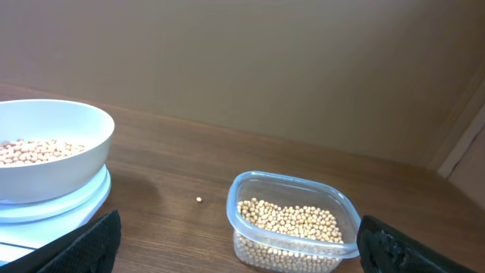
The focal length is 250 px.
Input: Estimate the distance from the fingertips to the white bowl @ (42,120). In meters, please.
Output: Something like 0.378 metres.
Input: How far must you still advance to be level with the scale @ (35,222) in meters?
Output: 0.123 metres ahead.
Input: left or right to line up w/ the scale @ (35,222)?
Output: Left!
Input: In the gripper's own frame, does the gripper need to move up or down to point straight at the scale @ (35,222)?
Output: Go down.
